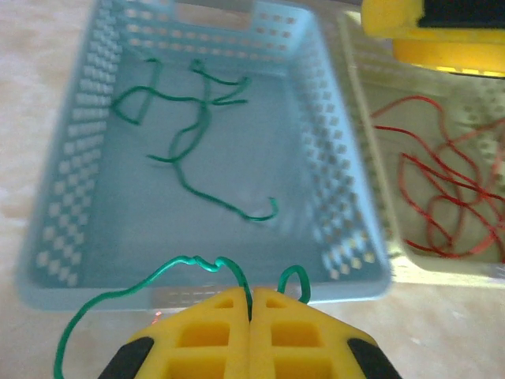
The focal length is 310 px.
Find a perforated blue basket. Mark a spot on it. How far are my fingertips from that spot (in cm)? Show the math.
Where the fingertips would meet: at (249, 305), depth: about 9.4 cm
Perforated blue basket: at (114, 215), depth: about 25.5 cm
Forward = object depth - fingertip depth = 25.5 - 9.4 = 16.1 cm
Right of the fingertips: about -11.0 cm
Down from the fingertips: about -1.5 cm
Total distance = sqrt(forward^2 + right^2 + down^2) = sqrt(16.1^2 + (-11.0)^2 + (-1.5)^2) = 19.6 cm
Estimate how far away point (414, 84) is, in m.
0.414
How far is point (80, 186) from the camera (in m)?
0.221
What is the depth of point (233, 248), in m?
0.262
